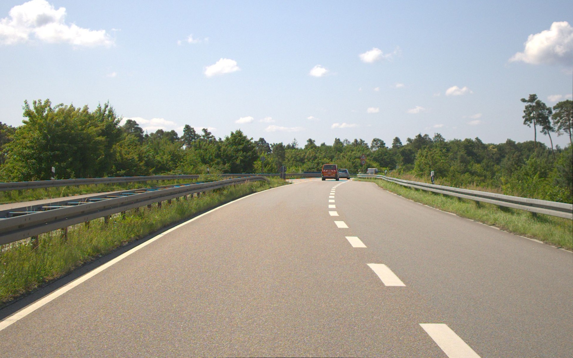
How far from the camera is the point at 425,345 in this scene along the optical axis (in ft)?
29.2

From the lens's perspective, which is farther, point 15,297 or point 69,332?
point 15,297

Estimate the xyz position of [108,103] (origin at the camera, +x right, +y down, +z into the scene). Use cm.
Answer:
(-1204, -492, 6998)

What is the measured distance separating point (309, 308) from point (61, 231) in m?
4.91

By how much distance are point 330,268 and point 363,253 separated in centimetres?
265

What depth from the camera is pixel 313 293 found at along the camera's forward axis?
484 inches

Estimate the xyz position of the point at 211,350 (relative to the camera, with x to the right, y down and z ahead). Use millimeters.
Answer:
(-599, 1434, 8406)

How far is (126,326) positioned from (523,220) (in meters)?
17.2

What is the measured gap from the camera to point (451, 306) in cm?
1118

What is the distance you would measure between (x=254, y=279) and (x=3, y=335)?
198 inches

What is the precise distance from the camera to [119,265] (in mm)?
15304

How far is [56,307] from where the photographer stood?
10.8 metres

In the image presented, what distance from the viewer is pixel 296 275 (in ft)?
46.7

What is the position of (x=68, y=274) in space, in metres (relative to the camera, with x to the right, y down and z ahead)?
(-2.89, 1.32, 13.66)

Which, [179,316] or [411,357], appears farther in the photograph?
[179,316]

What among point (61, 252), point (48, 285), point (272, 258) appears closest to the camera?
point (48, 285)

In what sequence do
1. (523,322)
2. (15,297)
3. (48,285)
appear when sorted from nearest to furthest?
(523,322) < (15,297) < (48,285)

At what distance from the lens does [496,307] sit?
1118cm

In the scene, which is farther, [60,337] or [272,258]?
[272,258]

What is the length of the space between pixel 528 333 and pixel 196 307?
349cm

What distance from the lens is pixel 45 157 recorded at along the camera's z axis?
199 feet

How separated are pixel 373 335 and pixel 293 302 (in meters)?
2.22

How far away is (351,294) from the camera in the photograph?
12.1 meters
